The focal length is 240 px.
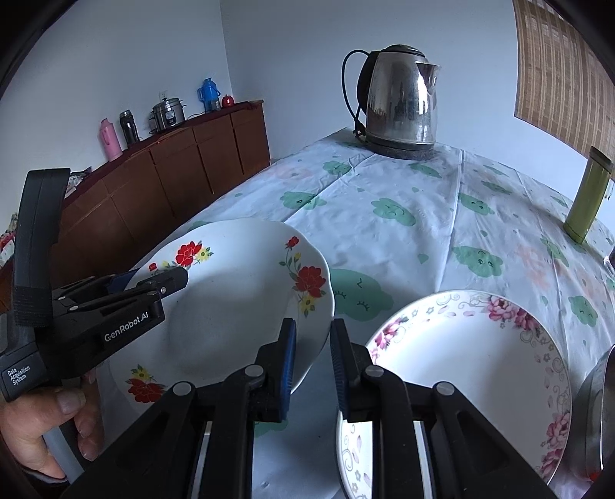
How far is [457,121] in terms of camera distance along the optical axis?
114.3cm

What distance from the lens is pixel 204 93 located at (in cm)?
165.3

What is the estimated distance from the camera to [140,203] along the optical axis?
4.403 ft

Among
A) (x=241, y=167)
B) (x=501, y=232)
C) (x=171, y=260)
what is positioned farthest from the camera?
(x=241, y=167)

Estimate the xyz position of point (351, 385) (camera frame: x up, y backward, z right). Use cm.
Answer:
(-4.1, -7.2, 1.4)

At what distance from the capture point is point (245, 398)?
6.2cm

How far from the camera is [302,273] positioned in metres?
0.16

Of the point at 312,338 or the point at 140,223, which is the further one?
the point at 140,223

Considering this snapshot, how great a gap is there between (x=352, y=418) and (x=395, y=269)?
0.543 feet

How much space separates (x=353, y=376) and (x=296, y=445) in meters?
0.09

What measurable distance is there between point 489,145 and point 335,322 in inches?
69.53

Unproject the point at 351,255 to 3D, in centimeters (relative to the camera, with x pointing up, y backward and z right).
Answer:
(0.8, -22.7, 4.0)

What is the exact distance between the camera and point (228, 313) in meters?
0.16

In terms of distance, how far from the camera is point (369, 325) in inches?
6.77

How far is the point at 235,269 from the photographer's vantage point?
7.27 inches

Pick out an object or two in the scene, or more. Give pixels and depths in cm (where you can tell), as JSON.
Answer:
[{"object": "steel electric kettle", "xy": [400, 104], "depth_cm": 36.0}, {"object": "metal bowl", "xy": [600, 415]}, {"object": "green tumbler", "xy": [588, 200]}]

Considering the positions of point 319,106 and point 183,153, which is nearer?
point 183,153

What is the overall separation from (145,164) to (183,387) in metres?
1.79
